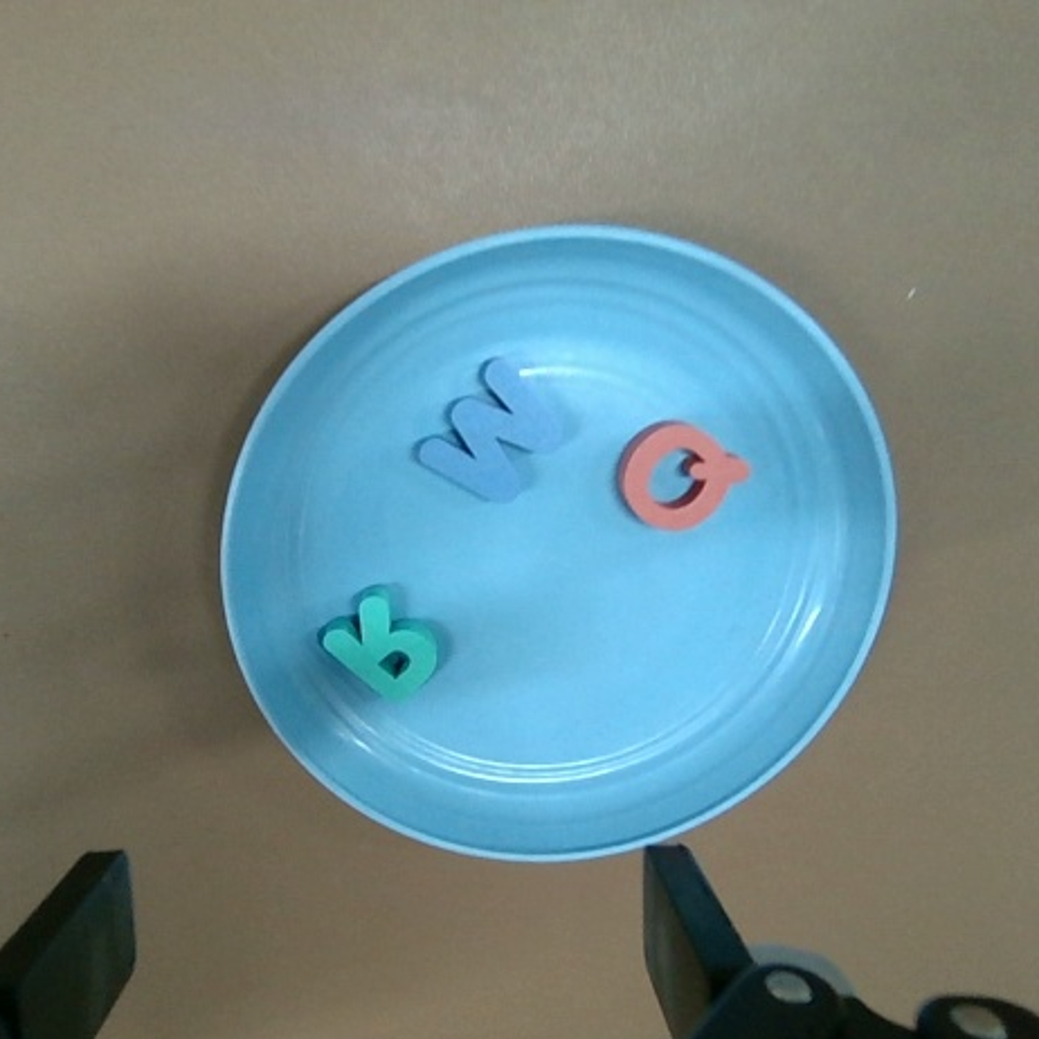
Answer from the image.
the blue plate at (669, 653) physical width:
195 mm
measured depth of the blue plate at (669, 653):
285 mm
